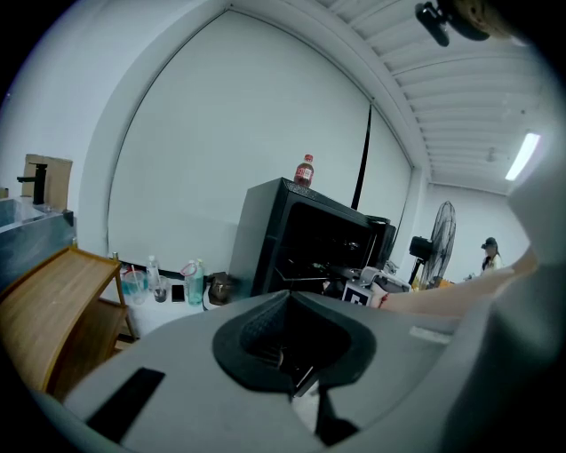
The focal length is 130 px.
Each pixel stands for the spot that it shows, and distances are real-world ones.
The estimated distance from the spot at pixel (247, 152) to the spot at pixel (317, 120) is 621 mm.
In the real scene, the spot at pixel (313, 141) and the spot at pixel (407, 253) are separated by 2476 mm, point to point.
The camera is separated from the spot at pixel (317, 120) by 848 mm.
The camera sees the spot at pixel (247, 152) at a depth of 699 mm.
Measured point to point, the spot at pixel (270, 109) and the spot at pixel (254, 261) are 912 mm apart.
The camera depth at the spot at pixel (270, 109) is 690 mm.
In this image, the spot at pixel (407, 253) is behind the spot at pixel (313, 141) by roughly 978 mm.
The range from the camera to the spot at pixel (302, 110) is 779 mm.
